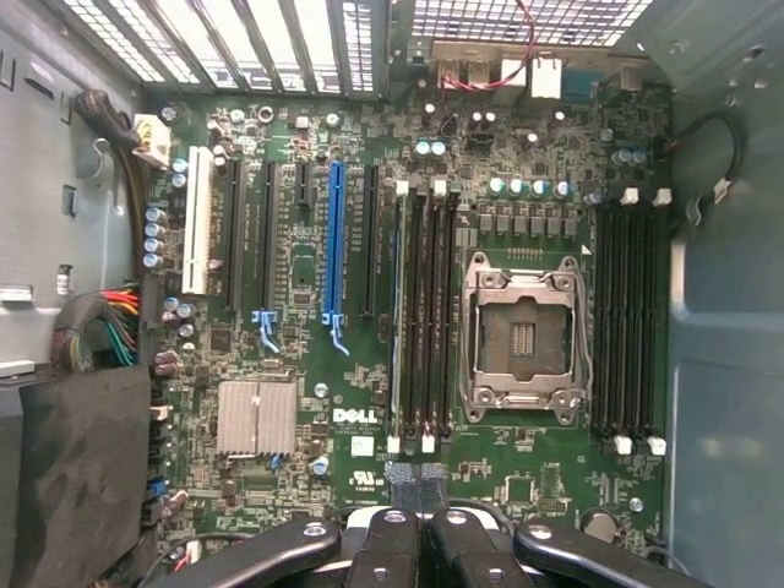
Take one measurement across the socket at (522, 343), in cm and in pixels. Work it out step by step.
Actual size ≈ 8.5 cm
Opposite edges: (521, 409), (525, 270)
Size in the image = √((525 - 521)² + (409 - 270)²) = 139 px
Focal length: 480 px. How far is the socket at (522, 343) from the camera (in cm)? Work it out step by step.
Distance = focal length · actual size / size in the image = 480 · 8.5 / 139 = 29.4 cm
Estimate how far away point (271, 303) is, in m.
0.292
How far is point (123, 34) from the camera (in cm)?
23.6
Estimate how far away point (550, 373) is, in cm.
29.5
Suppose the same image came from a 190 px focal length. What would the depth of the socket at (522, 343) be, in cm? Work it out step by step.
Distance = focal length · actual size / size in the image = 190 · 8.5 / 139 = 11.6 cm
